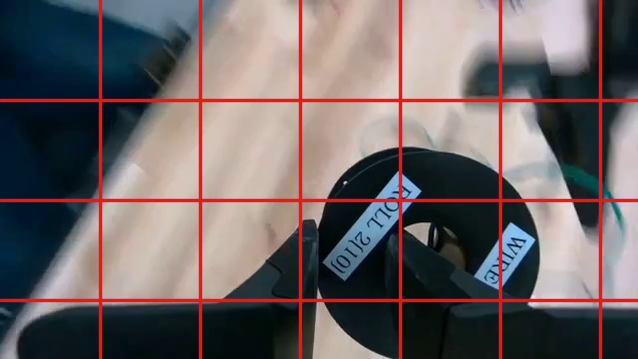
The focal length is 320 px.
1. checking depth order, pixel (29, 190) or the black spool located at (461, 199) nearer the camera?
black spool located at (461, 199)
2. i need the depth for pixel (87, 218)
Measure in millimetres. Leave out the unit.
382
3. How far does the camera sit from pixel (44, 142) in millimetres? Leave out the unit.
713
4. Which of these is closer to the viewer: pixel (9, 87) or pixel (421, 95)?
pixel (421, 95)
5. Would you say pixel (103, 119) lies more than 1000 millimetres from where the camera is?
no
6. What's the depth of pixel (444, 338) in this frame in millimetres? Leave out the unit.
60
